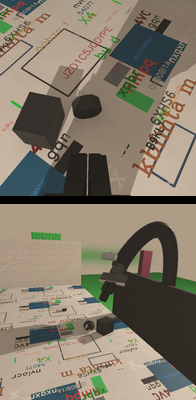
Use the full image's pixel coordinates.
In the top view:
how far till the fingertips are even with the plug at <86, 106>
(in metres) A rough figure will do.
0.11 metres
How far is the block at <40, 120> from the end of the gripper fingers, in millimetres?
97 millimetres
